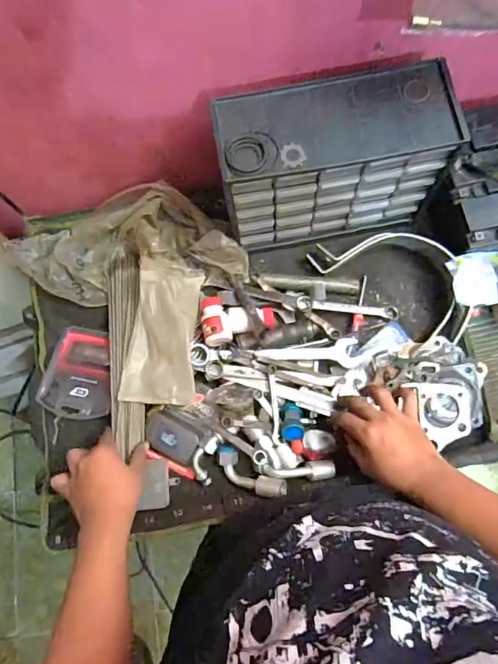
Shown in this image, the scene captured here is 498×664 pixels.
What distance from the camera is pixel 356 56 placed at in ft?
1.92

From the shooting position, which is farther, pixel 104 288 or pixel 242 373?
pixel 104 288

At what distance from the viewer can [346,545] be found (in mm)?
340

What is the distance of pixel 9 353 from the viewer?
1.16 meters

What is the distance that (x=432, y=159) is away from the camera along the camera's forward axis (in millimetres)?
566

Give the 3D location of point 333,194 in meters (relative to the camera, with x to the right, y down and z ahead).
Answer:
(0.114, -0.186, 0.617)

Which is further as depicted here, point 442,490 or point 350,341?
point 350,341

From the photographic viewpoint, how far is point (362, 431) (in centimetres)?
55.9

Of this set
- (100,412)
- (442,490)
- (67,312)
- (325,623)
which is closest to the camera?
(325,623)

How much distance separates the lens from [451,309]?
67.1 cm

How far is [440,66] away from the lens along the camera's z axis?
0.56m

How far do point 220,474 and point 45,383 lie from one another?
294mm

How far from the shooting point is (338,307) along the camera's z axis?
0.68m

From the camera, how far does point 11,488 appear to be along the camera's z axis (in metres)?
1.39

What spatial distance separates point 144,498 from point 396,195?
0.56 m

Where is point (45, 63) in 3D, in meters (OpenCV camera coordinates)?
(-0.229, -0.301, 0.512)

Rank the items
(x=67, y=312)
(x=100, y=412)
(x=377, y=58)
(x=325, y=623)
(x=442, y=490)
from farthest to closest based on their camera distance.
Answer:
1. (x=67, y=312)
2. (x=100, y=412)
3. (x=377, y=58)
4. (x=442, y=490)
5. (x=325, y=623)

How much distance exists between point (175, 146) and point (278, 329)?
30.8cm

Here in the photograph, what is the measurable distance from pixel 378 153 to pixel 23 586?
148.3 cm

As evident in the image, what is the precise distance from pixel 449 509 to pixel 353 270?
372mm

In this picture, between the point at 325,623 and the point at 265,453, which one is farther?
the point at 265,453

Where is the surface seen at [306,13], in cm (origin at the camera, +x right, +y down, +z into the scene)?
(6.5, -36.1, 51.6)

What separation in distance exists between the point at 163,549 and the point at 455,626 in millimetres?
1210
